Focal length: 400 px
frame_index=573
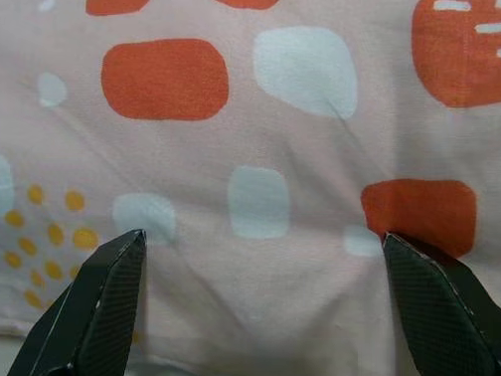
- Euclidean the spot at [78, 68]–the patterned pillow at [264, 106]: 52 millimeters
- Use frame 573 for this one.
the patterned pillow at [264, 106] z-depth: 101 millimeters
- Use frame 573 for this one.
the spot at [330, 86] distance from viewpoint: 99 millimeters
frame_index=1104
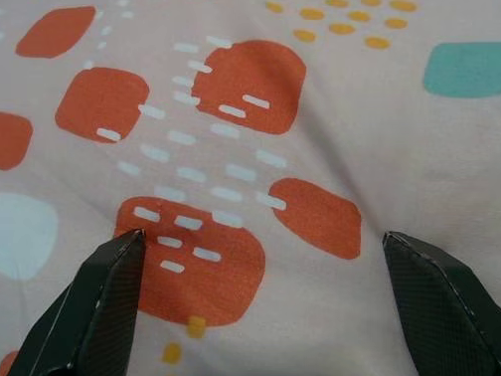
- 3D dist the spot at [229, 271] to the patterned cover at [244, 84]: 57 millimeters
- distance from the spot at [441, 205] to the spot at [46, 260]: 105 millimeters
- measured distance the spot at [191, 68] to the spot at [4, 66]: 67 millimeters
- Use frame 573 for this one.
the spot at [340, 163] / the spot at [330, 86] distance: 19 millimeters
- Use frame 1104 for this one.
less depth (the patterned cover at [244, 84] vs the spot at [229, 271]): the spot at [229, 271]
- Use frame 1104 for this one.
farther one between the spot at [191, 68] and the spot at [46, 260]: the spot at [191, 68]
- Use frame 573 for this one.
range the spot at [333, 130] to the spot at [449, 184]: 30 millimeters
